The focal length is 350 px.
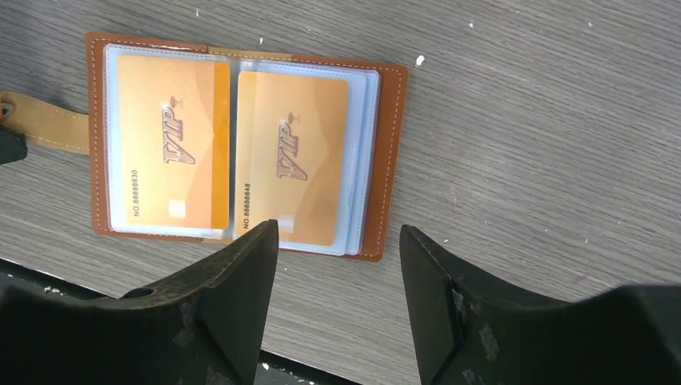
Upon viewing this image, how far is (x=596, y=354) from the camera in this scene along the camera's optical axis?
39mm

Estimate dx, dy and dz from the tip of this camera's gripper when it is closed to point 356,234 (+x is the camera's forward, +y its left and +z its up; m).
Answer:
(0.034, -0.010, -0.005)

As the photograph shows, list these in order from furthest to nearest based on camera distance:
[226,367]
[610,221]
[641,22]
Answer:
[610,221], [641,22], [226,367]

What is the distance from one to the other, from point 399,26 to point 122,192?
168mm

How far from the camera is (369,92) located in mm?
169

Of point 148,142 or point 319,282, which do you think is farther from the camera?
point 319,282

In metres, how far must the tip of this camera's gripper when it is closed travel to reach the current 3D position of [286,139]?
0.057

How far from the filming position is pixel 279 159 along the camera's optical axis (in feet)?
0.580

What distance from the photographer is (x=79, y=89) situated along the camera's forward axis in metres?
0.185

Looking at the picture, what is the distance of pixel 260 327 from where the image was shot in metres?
0.123

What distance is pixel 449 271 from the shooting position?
9.2cm

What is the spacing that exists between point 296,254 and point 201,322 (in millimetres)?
128

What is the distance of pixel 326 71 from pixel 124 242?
0.155 metres

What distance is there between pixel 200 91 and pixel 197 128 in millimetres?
18

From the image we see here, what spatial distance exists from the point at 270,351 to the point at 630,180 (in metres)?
0.226

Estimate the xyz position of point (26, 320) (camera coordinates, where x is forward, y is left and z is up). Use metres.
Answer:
(0.037, 0.033, -0.013)

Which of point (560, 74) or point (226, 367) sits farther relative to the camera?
point (560, 74)

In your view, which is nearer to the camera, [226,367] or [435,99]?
[226,367]

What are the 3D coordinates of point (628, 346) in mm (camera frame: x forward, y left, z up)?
(35, -29, -16)

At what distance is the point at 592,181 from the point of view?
0.599ft

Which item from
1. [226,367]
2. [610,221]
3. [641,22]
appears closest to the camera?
[226,367]

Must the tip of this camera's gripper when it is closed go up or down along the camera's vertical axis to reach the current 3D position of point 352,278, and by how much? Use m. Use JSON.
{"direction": "down", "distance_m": 0.033}

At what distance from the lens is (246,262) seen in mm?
105

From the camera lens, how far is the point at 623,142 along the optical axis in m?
0.177

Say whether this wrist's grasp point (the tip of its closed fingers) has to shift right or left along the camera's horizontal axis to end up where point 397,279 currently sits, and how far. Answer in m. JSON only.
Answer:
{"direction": "right", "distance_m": 0.035}

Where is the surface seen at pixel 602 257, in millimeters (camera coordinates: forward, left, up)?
(192, -145, -35)
